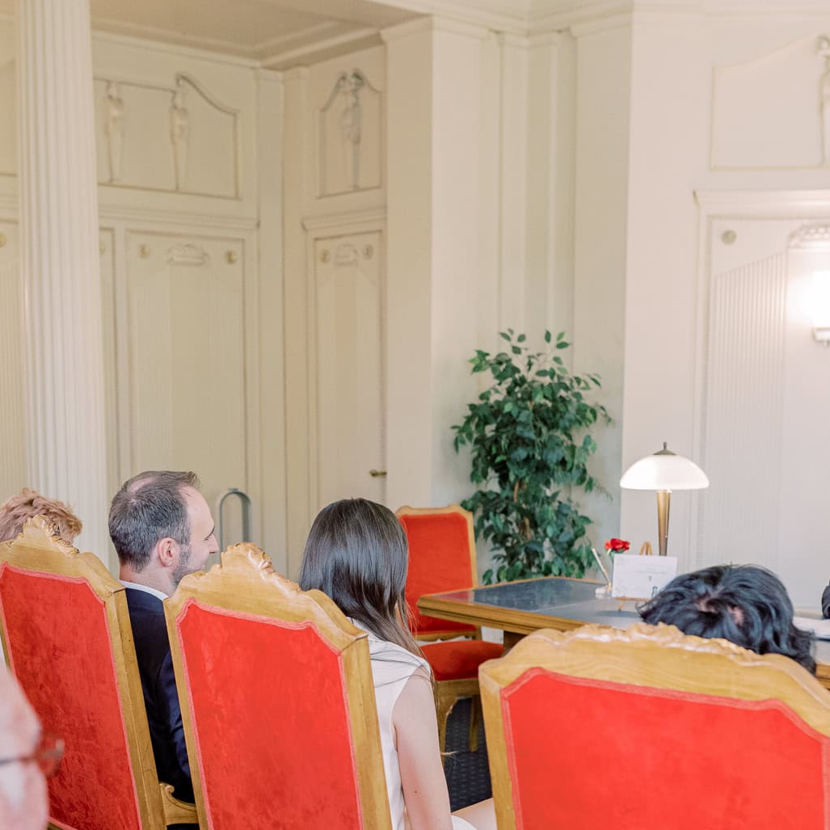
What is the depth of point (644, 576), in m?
4.44
